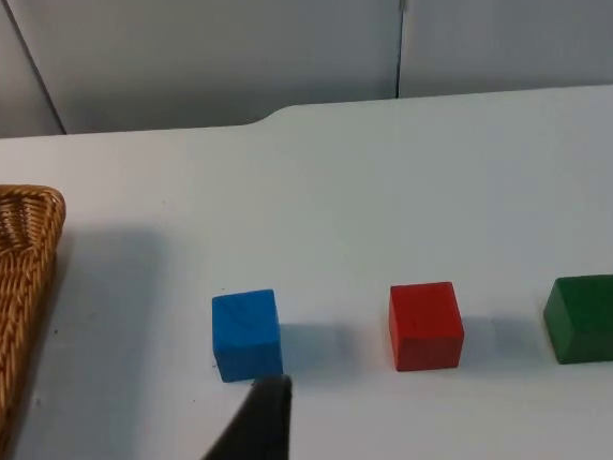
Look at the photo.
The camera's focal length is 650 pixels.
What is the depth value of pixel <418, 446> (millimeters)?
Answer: 462
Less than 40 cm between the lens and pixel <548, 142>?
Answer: no
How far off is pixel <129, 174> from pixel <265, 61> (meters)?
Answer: 0.193
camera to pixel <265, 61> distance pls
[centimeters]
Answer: 72.4
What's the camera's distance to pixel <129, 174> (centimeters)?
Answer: 67.0
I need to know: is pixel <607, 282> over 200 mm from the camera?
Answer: yes
